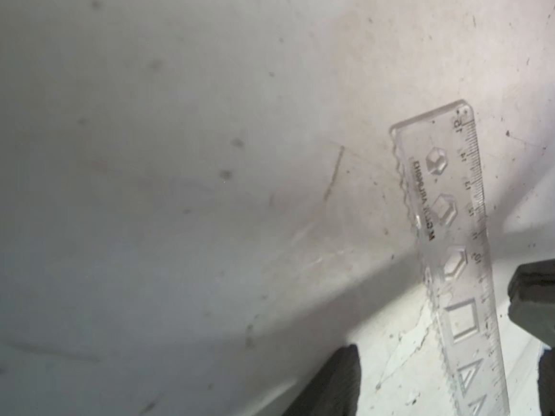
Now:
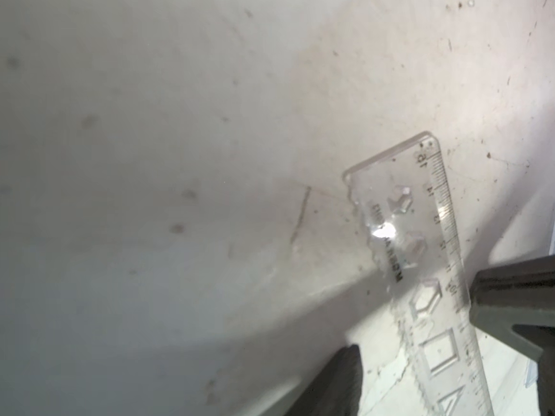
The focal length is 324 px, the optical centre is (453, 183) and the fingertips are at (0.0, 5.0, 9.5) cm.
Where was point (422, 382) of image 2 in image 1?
[445, 346]
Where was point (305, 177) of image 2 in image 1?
[340, 137]
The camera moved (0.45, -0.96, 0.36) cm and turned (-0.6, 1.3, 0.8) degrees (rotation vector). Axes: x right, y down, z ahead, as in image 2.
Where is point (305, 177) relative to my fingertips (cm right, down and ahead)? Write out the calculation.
Same point in image 1: (340, 137)
Lens distortion: small
Without the rotation = (340, 137) rotated by (0.6, -1.3, -0.8) degrees = (331, 135)
Parallax in y = 135 - 177 = -42 px
Pixels from centre = 135 - 183 = -48 px
Depth = (focal length * move down - pixels from centre * move ahead) / parallax = (324 * (-0.96) - (-48) * 0.36) / (-42) = (-311.04 - (-17.28)) / (-42) = -293.76 / (-42) = 7.0 cm
Right of the camera = (x - centre x) * depth / focal length = (305 - 453) * 7.0 / 324 = -3.2 cm
Down from the camera = (y - centre y) * depth / focal length = (177 - 183) * 7.0 / 324 = -0.1 cm
Offset = (right, down, depth) - fingertips = (-3.2, -0.1, 7.0) - (0.0, 5.0, 9.5) = (-3.2, -5.1, -2.5) cm
Would closing now pinch that exact spot? no
